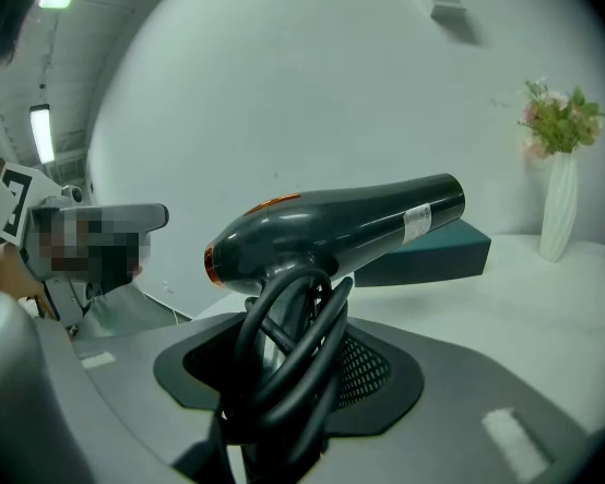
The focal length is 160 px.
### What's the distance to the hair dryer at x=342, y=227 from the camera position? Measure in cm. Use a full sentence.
The distance between the lens and the hair dryer at x=342, y=227 is 11.6 centimeters.

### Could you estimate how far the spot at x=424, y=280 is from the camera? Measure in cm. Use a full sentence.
Looking through the camera, the spot at x=424, y=280 is about 24.0 centimeters away.

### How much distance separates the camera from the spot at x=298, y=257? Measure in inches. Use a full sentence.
The distance from the camera to the spot at x=298, y=257 is 4.5 inches.

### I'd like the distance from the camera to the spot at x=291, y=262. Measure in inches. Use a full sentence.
The camera is separated from the spot at x=291, y=262 by 4.5 inches.

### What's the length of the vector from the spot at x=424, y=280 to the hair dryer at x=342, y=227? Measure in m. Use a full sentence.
Measured point to point, the spot at x=424, y=280 and the hair dryer at x=342, y=227 are 0.226 meters apart.

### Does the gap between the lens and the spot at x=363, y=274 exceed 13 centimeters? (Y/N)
Y

